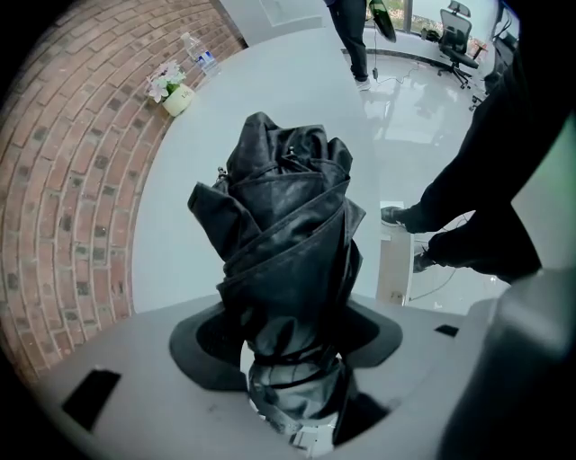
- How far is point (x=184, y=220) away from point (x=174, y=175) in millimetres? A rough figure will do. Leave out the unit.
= 140
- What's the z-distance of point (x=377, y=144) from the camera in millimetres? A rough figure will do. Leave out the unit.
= 822
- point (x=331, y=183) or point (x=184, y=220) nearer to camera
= point (x=331, y=183)
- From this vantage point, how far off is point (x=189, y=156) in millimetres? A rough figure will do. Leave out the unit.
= 232
